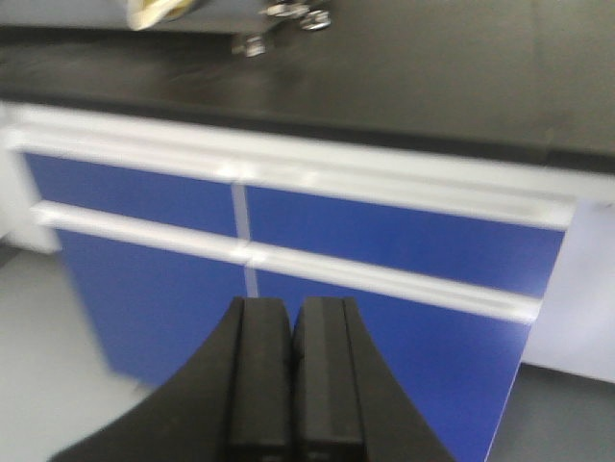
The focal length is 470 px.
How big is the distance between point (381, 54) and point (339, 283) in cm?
31.0

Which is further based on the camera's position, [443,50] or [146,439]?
[443,50]

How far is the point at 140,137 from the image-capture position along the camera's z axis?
2.085ft

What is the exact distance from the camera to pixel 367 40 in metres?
0.68

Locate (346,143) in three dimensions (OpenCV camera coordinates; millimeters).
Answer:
(54, -71, 510)

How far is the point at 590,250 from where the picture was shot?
92.7cm

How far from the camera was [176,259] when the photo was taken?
729 mm

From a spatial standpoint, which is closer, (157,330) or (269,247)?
(269,247)

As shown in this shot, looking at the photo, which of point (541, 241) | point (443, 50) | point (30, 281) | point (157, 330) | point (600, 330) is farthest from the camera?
point (30, 281)

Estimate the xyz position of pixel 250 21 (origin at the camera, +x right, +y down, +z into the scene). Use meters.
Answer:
(-0.061, -0.248, 0.628)

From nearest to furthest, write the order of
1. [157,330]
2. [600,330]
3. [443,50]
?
[443,50], [157,330], [600,330]

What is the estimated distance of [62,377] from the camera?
1.29 m

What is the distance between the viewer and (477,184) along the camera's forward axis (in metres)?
0.49

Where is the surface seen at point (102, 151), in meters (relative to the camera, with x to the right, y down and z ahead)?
(-0.269, -0.081, 0.662)

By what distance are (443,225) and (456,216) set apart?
0.02m

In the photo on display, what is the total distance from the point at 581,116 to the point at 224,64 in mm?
429

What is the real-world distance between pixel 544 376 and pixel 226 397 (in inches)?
53.99

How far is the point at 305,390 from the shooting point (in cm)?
8.3

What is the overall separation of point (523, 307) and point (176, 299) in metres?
0.51

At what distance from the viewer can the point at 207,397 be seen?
0.08m

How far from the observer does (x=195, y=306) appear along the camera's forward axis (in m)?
0.76

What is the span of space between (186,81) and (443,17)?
0.42 m

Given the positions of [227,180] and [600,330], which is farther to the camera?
[600,330]
